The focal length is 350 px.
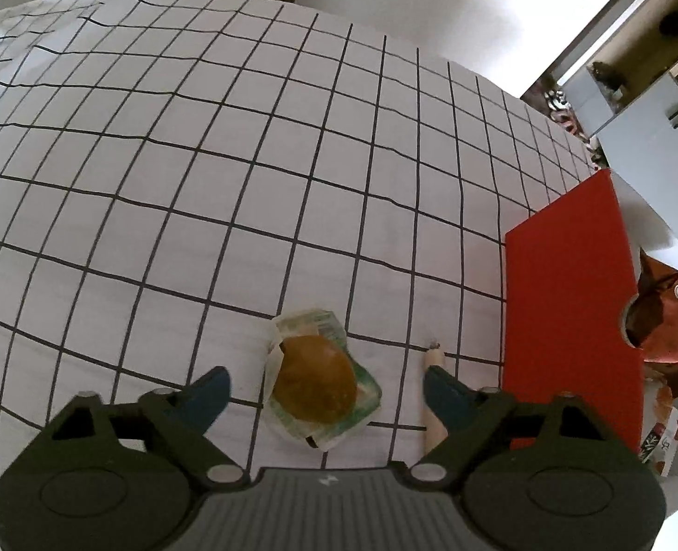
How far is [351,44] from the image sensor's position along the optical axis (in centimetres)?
28.5

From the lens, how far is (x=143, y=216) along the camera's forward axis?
0.176 meters

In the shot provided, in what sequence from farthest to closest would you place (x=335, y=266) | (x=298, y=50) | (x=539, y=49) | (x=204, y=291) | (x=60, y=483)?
(x=539, y=49), (x=298, y=50), (x=335, y=266), (x=204, y=291), (x=60, y=483)

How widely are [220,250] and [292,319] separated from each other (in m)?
0.057

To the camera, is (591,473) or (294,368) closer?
(591,473)

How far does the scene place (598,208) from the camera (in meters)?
0.163

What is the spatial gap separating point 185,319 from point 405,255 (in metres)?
0.137

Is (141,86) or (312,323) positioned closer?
(312,323)

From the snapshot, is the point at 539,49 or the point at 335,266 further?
the point at 539,49

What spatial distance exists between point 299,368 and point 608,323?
0.161m

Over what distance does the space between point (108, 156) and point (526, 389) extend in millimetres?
305

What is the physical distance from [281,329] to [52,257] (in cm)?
14.4

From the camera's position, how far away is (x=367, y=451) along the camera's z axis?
0.560 feet

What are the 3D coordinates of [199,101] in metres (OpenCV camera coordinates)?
(-0.099, -0.126, 0.213)

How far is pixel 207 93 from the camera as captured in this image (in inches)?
8.57

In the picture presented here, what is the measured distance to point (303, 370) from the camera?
14.9 cm

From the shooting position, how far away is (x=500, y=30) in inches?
29.30

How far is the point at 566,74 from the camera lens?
1943 mm

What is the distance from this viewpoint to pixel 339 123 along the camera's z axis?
9.49 inches

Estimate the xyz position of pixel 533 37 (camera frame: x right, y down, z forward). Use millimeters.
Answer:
(579, -710, 727)

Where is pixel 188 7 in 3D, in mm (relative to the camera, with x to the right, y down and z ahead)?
(-149, -275, 249)

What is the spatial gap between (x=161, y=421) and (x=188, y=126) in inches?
7.83

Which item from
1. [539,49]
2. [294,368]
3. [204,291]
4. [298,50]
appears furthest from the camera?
[539,49]
